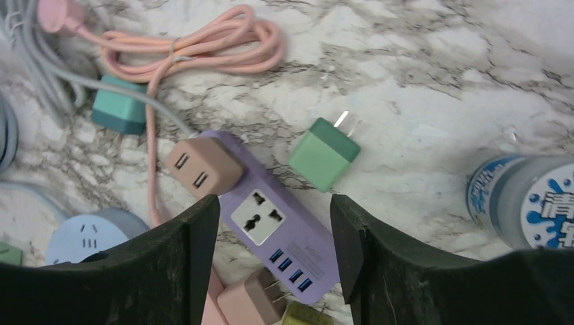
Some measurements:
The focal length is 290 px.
Exceeds 6 cm in width: the green cube at (325,152)? (yes/no)
Answer: no
Distance between the purple power strip at (296,252) and the blue round socket hub at (89,233) please
I need it in centimetres.
Answer: Estimated: 19.5 cm.
Using depth, how far is the plug at (204,166) from the green cube at (325,152)? I need it in centimetres.
Answer: roughly 8.8 cm
i need the depth for the plug at (204,166)
I need it in centimetres.
Answer: The camera is 18.8 cm from the plug at (204,166).
